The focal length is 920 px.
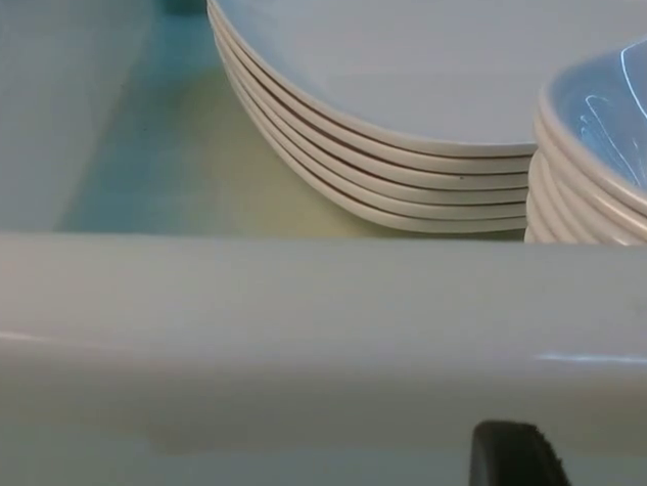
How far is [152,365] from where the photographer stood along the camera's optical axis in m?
0.122

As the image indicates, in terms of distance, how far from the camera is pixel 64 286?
0.425ft

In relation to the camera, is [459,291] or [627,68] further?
[627,68]

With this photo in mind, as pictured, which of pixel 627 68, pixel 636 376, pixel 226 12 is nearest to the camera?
pixel 636 376

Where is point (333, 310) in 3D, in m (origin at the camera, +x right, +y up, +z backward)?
(0.001, -0.009, -0.124)

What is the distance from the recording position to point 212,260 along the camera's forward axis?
0.133 meters

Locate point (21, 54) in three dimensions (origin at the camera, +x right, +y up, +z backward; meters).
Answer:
(-0.123, 0.077, -0.374)

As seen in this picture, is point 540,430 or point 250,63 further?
point 250,63

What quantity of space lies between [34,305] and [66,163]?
306mm

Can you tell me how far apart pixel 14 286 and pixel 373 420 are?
0.176ft

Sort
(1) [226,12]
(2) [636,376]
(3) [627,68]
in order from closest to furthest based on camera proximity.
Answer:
(2) [636,376]
(3) [627,68]
(1) [226,12]

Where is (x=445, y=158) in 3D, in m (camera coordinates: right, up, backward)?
(0.043, 0.030, -0.332)

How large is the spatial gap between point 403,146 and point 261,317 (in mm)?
215

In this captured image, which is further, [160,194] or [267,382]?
[160,194]

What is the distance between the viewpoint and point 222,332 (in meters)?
0.122

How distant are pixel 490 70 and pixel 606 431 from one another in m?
0.324

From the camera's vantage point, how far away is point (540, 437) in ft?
0.361

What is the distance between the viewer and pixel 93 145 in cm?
45.3

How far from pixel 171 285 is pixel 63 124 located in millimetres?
308

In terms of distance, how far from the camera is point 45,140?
0.392 m

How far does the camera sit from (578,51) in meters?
0.434

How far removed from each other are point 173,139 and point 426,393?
0.365 metres

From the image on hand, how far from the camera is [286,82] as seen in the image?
36.0 centimetres
